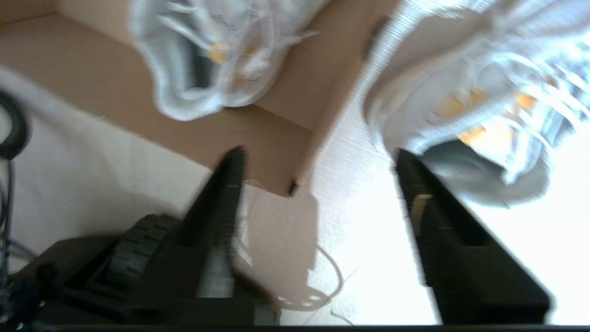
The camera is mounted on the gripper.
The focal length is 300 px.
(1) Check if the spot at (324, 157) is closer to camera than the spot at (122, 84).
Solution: no
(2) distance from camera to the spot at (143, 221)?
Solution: about 47.4 cm
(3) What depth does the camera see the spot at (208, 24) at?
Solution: about 20.5 cm
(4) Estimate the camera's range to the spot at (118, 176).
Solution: about 50.6 cm
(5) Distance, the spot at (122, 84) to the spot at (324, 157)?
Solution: about 23.6 cm
